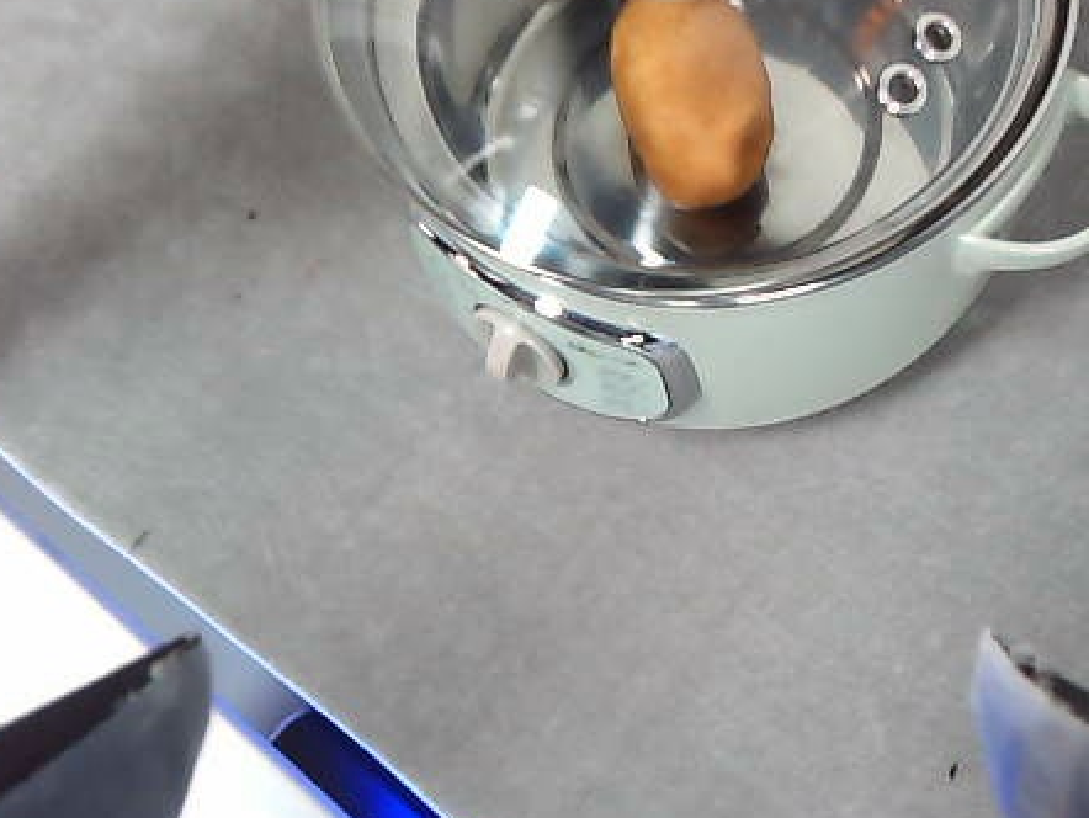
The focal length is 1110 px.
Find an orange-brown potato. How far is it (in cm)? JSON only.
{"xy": [693, 99], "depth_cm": 39.6}
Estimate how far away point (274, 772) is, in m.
0.453
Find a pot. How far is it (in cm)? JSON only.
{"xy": [843, 336], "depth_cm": 37.9}
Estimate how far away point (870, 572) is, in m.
0.448
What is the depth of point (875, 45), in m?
0.456
